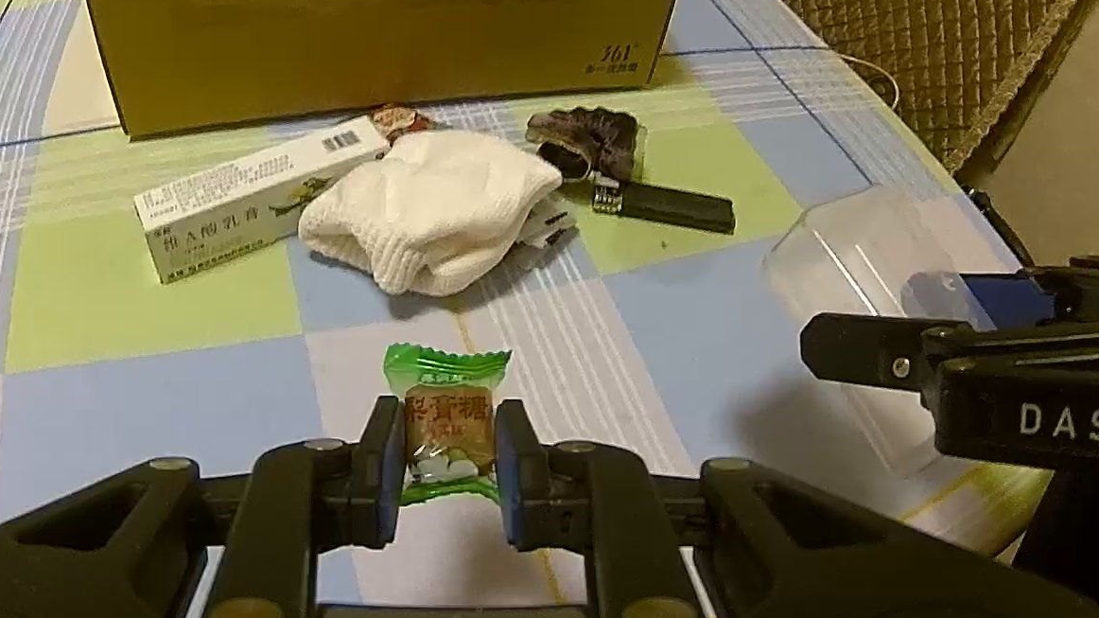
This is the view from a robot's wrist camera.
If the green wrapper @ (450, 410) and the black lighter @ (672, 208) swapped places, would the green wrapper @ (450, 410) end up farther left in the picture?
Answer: no
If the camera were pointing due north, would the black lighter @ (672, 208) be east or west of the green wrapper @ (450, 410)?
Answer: east
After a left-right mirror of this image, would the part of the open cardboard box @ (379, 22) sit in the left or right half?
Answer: right
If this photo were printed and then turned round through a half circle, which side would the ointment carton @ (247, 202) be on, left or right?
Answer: right
